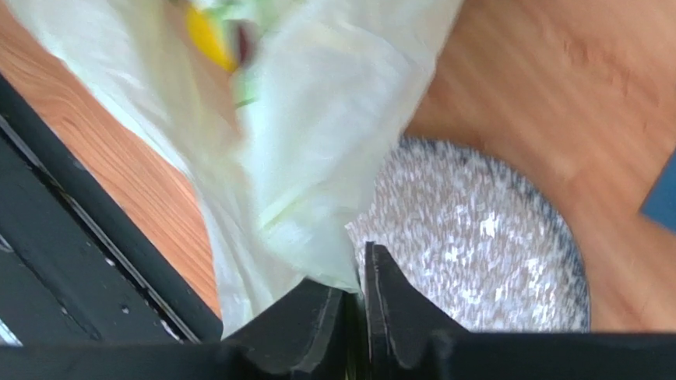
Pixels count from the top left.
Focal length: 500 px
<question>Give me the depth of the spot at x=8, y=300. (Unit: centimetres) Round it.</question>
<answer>Around 46 centimetres.</answer>
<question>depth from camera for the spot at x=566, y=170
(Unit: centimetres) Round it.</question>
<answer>Around 38 centimetres.</answer>
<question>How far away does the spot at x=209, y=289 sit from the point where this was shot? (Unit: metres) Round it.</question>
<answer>Around 0.43 metres.</answer>
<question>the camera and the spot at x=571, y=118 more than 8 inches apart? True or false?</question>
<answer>True.</answer>
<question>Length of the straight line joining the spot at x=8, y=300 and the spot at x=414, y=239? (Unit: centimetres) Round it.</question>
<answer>Around 37 centimetres.</answer>
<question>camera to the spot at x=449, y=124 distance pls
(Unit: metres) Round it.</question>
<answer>Around 0.39 metres.</answer>
